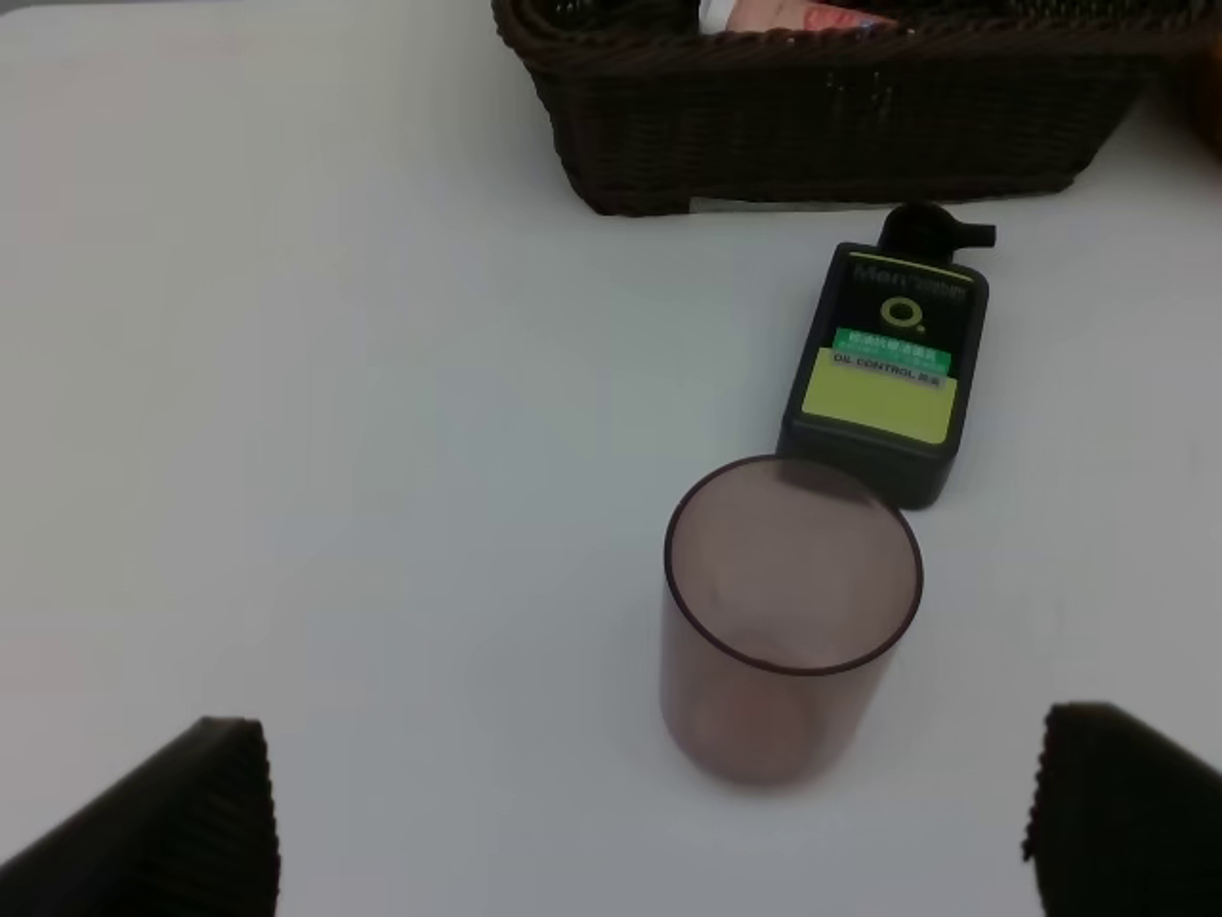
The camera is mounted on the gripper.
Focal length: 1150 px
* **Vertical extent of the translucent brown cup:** 11 centimeters
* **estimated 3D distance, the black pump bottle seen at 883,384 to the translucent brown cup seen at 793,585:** 10 centimeters
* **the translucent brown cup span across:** 6 centimeters
